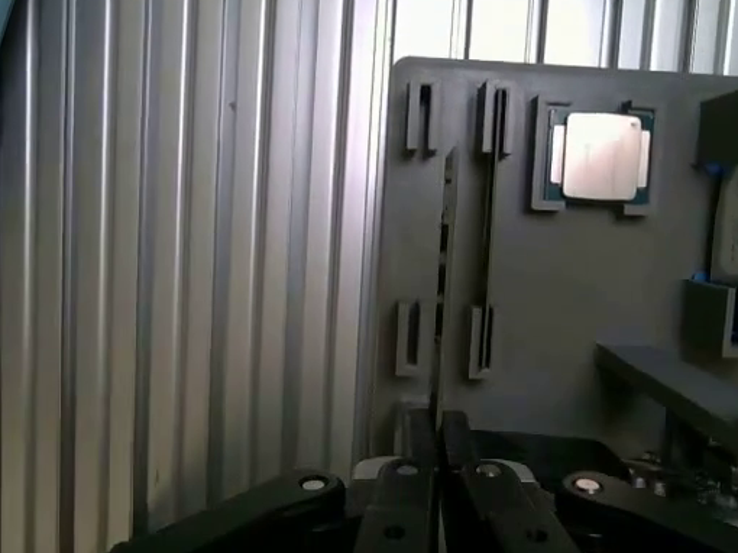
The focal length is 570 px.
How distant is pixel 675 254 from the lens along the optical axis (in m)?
0.30

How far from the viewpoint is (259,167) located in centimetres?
29.9

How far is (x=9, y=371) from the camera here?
0.31 meters

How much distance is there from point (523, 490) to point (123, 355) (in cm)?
25.9

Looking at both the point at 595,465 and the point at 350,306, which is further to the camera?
the point at 350,306

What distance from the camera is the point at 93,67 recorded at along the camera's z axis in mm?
294

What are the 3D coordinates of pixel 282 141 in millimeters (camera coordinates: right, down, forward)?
(-45, -71, 297)

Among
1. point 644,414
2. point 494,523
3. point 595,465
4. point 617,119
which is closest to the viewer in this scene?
point 494,523

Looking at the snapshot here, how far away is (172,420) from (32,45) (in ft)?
0.68

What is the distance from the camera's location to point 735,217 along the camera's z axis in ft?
0.90

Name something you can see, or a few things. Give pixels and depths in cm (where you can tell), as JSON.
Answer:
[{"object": "silver processor", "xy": [596, 155], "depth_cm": 27.9}, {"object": "grey fixture plate", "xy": [563, 301], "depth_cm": 29.9}, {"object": "ram", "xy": [444, 258]}]

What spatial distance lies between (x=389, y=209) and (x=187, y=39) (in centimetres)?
13.7

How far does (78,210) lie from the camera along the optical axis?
0.987ft

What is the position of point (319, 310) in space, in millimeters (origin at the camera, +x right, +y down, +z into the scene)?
(-26, 18, 305)

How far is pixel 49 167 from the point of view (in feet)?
0.98

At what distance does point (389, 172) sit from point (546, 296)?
0.344ft

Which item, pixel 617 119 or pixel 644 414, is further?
pixel 644 414

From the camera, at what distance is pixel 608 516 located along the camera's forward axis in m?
0.10
